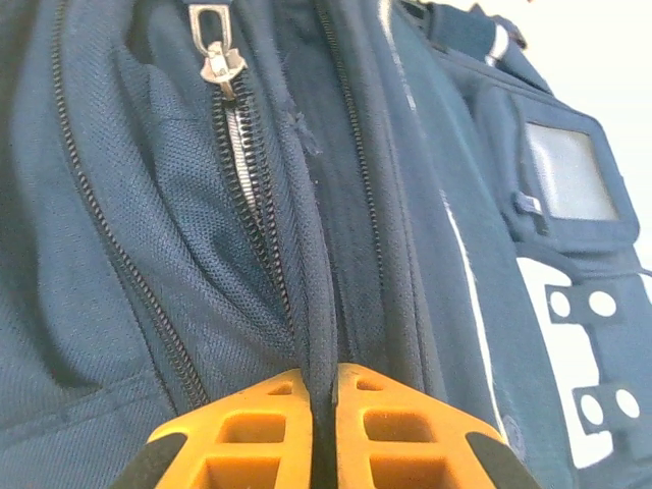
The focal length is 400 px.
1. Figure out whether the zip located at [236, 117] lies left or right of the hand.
left
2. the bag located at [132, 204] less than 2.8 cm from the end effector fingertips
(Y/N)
N
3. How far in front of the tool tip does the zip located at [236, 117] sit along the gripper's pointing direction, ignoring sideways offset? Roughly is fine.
about 3 cm
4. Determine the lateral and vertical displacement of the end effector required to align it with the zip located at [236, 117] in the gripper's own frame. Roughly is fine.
2 cm left, then 6 cm up
